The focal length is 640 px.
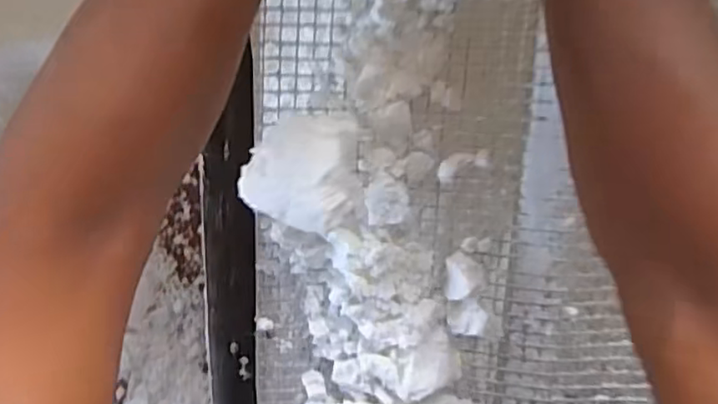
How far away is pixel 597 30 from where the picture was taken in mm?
286

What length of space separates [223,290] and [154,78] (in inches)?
7.73

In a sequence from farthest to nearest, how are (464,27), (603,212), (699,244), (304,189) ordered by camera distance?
(464,27) > (304,189) > (603,212) > (699,244)

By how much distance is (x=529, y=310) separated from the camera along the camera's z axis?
1.399 ft

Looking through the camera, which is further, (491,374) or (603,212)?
(491,374)

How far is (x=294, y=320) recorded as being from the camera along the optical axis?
17.13 inches

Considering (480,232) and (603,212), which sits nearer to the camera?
(603,212)

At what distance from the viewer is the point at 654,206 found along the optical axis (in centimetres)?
27.8

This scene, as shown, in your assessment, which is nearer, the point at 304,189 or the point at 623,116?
the point at 623,116

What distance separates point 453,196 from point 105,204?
0.235m

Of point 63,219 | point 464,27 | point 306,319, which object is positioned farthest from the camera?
point 306,319

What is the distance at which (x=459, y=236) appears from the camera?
42.1cm

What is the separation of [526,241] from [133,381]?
16.26 inches

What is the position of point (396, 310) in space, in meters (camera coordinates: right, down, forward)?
(0.023, 0.069, 0.419)

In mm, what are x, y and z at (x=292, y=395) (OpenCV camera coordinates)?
(-46, 133, 446)

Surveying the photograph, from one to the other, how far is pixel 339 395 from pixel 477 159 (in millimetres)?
188

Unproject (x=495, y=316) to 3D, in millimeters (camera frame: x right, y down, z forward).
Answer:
(88, 74, 429)

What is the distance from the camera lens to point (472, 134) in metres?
0.399

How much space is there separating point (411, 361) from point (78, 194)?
0.253 meters

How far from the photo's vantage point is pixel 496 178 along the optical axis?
40.5cm

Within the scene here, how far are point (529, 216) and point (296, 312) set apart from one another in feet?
0.536

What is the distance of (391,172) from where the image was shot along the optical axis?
403mm

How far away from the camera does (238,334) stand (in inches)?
16.73
